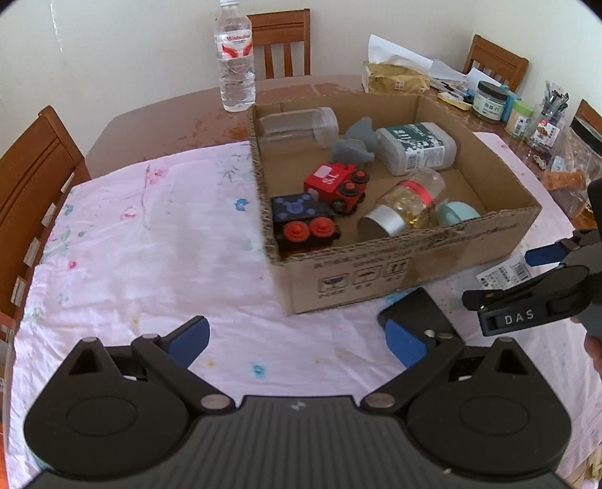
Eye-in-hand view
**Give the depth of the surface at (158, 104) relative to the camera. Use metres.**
0.526 metres.

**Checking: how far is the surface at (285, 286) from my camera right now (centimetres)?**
17.9 centimetres.

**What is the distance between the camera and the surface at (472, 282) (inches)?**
8.8 inches.

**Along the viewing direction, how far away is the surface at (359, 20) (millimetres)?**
932 millimetres.

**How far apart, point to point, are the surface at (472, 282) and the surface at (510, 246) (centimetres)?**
6.2 centimetres.

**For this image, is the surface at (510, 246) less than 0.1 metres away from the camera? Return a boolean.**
False

